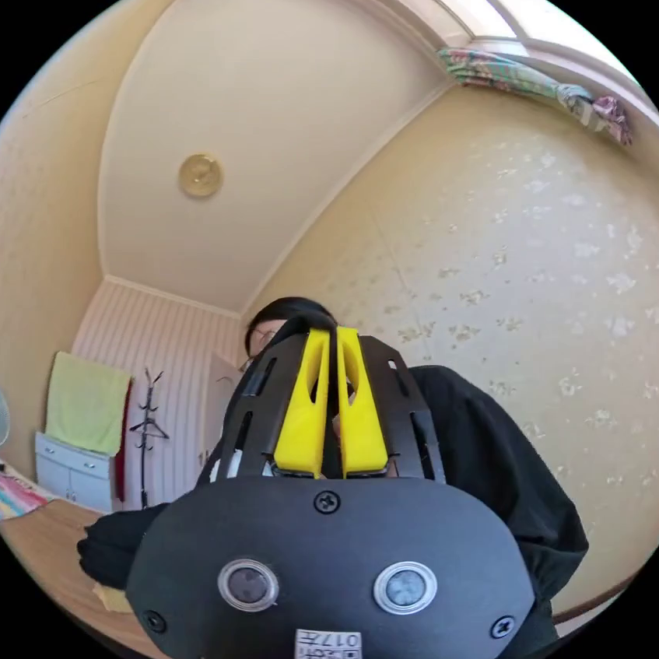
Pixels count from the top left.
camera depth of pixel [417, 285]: 3.3 ft
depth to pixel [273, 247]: 8.0 ft
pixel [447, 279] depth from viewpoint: 2.8 ft
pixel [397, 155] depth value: 4.3 ft
